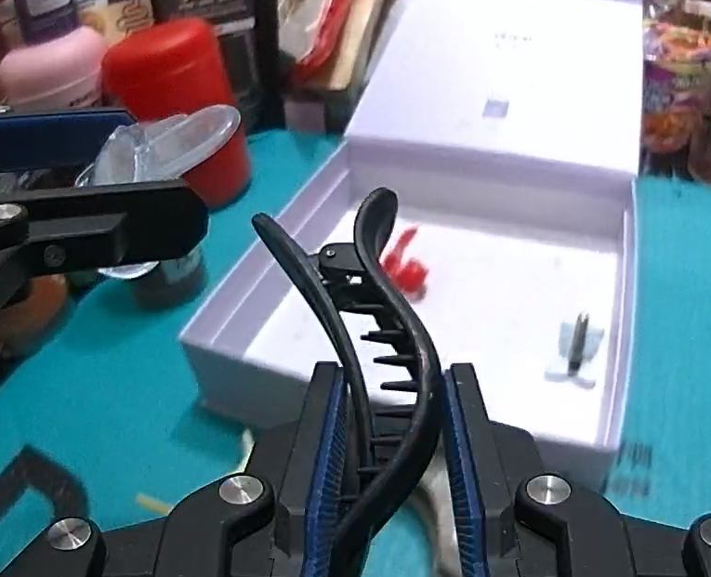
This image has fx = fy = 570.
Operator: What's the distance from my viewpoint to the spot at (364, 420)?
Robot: Approx. 0.112 metres.
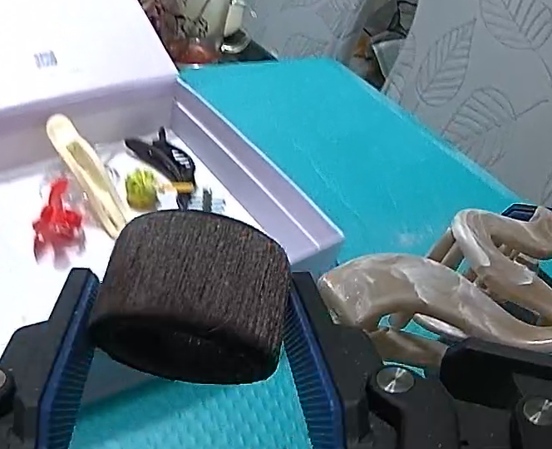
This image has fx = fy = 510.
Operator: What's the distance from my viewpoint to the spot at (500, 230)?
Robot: Approx. 0.152 metres.
